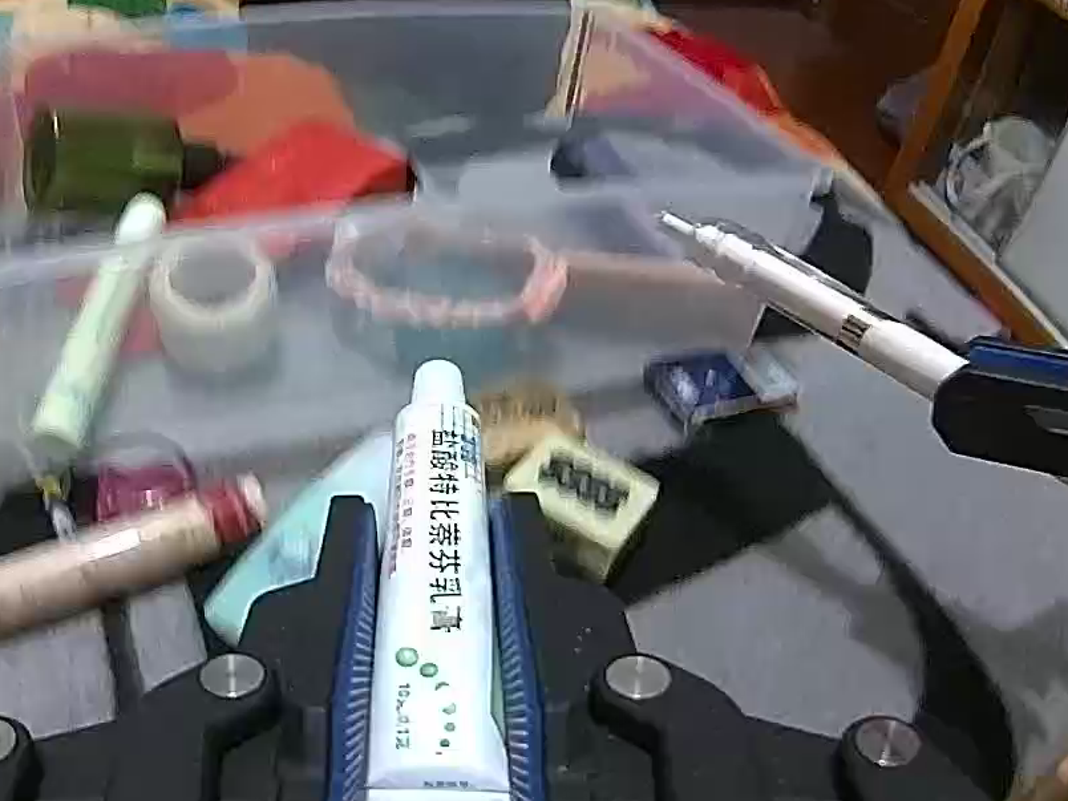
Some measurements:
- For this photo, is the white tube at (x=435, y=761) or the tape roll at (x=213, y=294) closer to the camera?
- The white tube.
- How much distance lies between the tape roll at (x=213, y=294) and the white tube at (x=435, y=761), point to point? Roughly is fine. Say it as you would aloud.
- Thirteen centimetres.
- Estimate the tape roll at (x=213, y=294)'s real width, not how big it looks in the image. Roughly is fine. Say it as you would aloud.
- Three centimetres.
